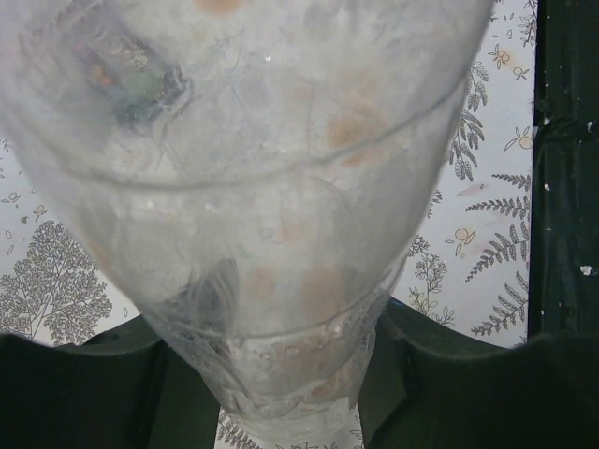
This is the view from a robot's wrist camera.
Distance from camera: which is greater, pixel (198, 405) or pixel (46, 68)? pixel (46, 68)
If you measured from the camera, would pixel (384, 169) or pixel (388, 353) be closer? pixel (388, 353)
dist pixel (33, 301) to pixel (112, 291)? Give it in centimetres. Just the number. 5.9
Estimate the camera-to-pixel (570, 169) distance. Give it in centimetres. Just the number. 22.2
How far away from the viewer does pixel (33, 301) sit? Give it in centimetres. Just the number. 25.0
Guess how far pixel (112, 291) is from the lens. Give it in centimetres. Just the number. 24.4
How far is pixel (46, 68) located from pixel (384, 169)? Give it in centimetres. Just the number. 20.9
